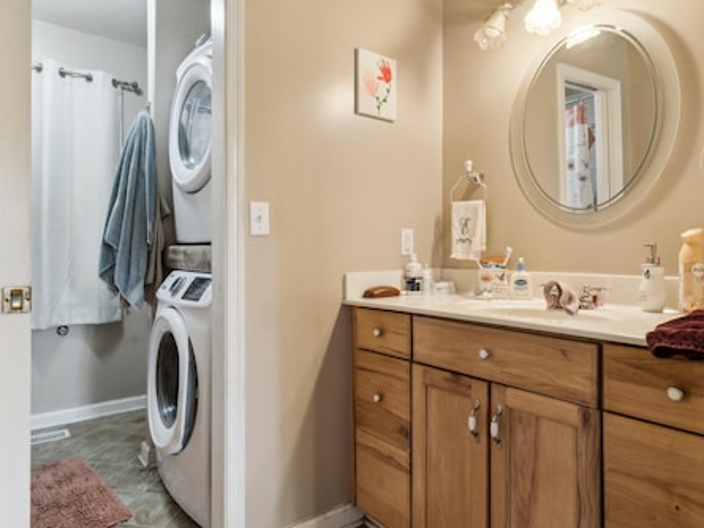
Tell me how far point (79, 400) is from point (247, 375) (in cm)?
206

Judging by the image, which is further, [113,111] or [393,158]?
[113,111]

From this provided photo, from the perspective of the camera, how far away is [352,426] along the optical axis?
68.8 inches

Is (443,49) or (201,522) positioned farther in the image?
(443,49)

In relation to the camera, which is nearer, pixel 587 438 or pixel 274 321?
pixel 587 438

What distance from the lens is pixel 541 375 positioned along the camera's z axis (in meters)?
1.10

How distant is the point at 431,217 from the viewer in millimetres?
2032

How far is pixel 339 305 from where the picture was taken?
5.71 feet

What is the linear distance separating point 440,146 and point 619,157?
0.79m

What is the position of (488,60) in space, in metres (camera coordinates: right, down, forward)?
(0.58, -0.87, 1.86)

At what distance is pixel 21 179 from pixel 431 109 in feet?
5.19

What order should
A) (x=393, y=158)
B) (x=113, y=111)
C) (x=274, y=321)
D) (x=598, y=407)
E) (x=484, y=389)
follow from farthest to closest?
(x=113, y=111) → (x=393, y=158) → (x=274, y=321) → (x=484, y=389) → (x=598, y=407)

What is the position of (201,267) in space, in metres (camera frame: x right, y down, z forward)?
(-0.66, 0.01, 1.97)

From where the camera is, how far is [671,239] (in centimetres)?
134

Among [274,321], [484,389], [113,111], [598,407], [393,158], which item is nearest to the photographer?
[598,407]

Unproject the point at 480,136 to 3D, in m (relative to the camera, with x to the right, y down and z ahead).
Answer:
(0.56, -0.56, 1.90)

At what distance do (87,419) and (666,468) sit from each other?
10.4 ft

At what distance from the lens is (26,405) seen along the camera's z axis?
115 centimetres

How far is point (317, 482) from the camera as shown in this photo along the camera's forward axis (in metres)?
1.68

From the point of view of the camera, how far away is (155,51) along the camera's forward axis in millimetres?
2337

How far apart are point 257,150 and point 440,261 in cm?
100

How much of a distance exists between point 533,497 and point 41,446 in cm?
264

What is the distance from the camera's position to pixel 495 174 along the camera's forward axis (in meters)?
1.84
